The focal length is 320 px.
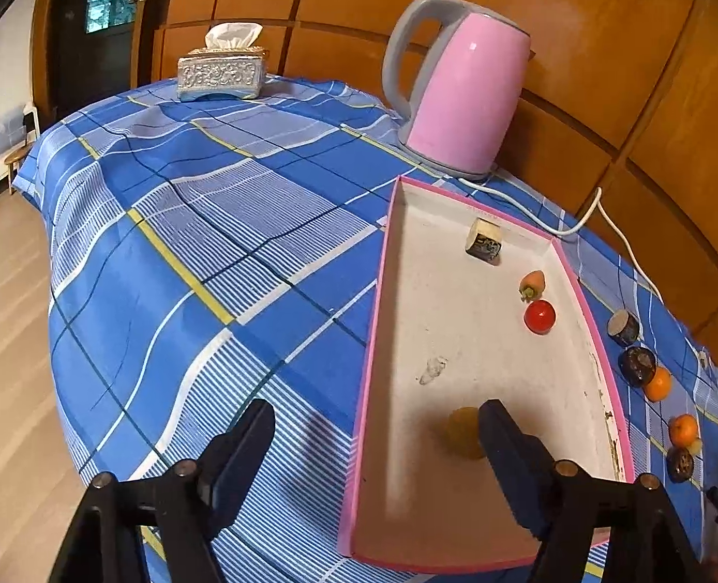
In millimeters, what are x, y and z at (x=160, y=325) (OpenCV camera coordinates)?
(-126, 19, 172)

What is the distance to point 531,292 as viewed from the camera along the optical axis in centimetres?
24.6

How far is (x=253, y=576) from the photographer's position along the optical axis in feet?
0.394

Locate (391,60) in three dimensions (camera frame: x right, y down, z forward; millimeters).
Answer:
(35, -286, 314)

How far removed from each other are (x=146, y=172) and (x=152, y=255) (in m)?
0.147

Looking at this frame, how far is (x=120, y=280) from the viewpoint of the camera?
190mm

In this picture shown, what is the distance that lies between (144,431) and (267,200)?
0.697ft

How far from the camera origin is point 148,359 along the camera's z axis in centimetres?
17.1

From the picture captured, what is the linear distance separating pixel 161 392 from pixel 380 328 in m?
0.147

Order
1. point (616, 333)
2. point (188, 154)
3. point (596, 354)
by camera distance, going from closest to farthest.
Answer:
point (596, 354) < point (616, 333) < point (188, 154)

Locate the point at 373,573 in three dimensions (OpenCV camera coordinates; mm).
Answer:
(6, 158, 127)

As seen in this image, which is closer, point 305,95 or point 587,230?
point 587,230

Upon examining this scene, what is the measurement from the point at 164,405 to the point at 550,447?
0.822 ft

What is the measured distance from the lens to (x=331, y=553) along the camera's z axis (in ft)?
0.439

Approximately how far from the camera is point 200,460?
0.069 metres

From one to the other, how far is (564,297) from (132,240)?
380mm

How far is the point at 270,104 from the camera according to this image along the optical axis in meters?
0.481

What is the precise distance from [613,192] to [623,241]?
9.1 centimetres

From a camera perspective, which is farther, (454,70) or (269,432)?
(454,70)

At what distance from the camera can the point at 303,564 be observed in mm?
131

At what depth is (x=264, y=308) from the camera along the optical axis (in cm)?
18.7

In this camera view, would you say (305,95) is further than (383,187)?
Yes

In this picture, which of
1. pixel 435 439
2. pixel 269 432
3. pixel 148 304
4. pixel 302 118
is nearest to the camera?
pixel 269 432
